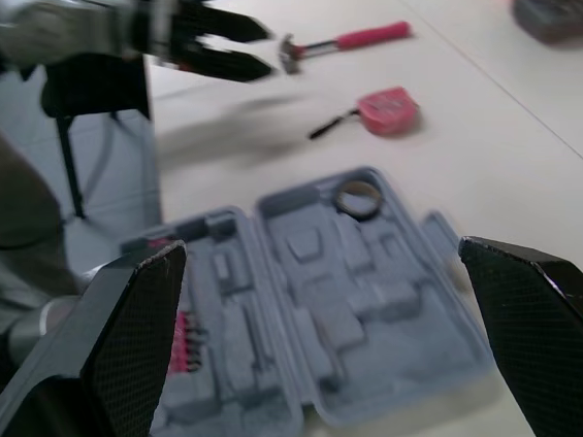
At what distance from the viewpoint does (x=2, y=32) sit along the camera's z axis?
0.34m

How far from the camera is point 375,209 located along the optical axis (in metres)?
0.35

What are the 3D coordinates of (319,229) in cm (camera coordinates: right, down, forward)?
(2.4, 0.9, 34.8)

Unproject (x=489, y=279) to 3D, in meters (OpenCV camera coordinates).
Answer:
(0.044, 0.014, 0.090)

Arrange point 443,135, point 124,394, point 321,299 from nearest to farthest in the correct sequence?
point 124,394 → point 321,299 → point 443,135

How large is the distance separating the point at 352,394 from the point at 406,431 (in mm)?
37

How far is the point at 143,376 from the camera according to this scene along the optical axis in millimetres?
71

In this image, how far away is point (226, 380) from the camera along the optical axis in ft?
0.89

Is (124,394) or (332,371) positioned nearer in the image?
(124,394)

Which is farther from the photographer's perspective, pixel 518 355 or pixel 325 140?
pixel 325 140

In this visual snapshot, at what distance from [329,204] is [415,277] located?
10.1 centimetres

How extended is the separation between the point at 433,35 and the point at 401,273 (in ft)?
1.24

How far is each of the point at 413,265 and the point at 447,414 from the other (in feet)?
0.35

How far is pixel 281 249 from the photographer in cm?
34.0

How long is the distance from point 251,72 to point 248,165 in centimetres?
9.1

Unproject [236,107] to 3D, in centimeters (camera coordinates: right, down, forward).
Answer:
(-6.5, -13.3, 48.6)

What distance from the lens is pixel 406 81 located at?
1.562ft

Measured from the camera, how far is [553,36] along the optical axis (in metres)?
0.48

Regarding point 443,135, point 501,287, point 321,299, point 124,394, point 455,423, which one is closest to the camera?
point 124,394

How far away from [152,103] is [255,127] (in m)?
0.16

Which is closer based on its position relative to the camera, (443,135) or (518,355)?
(518,355)

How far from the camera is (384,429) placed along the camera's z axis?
0.25 m

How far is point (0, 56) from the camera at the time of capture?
34.9 centimetres
